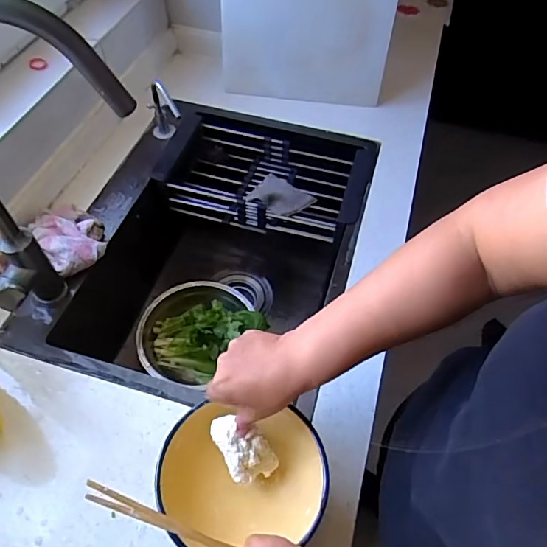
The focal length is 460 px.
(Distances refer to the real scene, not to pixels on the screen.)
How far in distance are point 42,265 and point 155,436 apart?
270mm

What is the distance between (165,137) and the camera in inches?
34.41

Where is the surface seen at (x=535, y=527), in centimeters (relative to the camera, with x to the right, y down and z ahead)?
(12.4, 12.0, 21.8)

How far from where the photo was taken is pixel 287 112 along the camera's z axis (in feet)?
2.989

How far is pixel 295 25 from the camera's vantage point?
93.7cm

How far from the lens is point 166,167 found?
849mm

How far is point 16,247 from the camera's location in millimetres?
566

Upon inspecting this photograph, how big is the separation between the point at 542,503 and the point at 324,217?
696mm

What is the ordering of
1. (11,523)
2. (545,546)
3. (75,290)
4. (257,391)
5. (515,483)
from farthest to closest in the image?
(75,290)
(11,523)
(257,391)
(515,483)
(545,546)

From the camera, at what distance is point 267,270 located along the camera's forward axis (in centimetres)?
110.1

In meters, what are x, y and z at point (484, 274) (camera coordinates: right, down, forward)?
(0.182, 0.001, 0.397)

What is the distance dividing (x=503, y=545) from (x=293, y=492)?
0.312 metres

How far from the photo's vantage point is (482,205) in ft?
1.256

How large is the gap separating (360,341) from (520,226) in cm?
15.9

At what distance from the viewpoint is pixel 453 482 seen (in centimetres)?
29.6

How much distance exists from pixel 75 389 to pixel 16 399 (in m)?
0.069

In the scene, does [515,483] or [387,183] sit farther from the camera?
[387,183]

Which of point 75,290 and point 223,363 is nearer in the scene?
point 223,363

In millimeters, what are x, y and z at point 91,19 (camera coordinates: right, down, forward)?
(-326, -454, 827)

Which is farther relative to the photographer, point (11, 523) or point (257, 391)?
point (11, 523)

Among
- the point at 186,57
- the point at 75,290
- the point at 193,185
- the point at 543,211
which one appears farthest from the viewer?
the point at 186,57

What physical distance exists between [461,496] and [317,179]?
724 mm

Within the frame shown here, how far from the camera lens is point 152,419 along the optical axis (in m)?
0.568
